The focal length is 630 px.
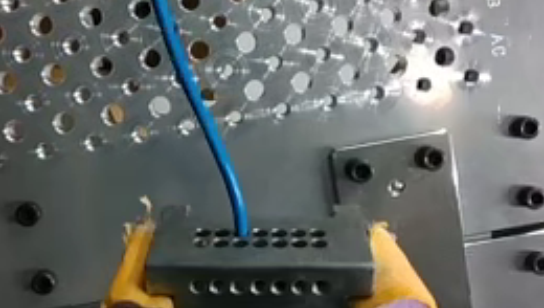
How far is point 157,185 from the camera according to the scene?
0.265 metres

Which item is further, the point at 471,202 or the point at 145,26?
the point at 471,202

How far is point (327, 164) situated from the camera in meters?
0.269

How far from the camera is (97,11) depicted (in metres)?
0.257

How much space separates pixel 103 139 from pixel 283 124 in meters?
0.075

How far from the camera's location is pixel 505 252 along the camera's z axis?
28.1 centimetres

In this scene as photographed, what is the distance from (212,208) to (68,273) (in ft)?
0.223

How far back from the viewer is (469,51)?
0.877ft

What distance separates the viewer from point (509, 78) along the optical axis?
27.0 cm

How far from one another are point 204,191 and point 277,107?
0.155 feet

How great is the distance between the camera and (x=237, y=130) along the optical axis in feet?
0.866

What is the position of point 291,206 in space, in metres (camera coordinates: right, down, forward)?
(0.009, 0.023, 0.271)

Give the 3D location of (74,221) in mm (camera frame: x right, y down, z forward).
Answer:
(-84, 28, 264)

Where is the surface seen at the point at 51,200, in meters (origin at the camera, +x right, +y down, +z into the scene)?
(-0.093, 0.019, 0.262)

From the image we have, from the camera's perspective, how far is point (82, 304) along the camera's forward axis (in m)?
0.270

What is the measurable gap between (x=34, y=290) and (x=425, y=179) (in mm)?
173

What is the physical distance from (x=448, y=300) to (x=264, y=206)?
0.091m

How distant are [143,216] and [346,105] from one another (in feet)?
0.322

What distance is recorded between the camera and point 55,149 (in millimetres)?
259
